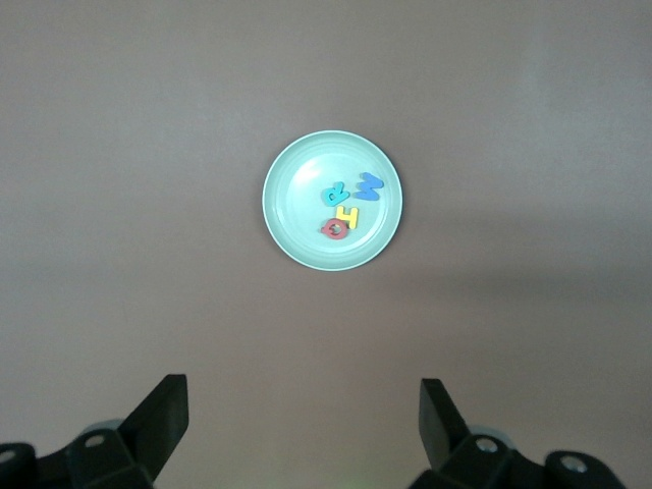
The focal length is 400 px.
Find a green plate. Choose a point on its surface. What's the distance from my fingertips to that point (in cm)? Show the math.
Where the fingertips would meet: at (304, 398), depth ≈ 16.4 cm
Green plate: at (294, 162), depth ≈ 56.8 cm
Forward = object depth - fingertip depth = 56.8 - 16.4 = 40.4 cm
Right of the fingertips ≈ -3.9 cm
Down from the fingertips ≈ -18.6 cm
Distance = sqrt(forward^2 + right^2 + down^2) = sqrt(40.4^2 + (-3.9)^2 + (-18.6)^2) = 44.6 cm
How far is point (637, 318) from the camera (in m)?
0.596
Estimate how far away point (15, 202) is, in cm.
61.0
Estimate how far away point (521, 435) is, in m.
0.639
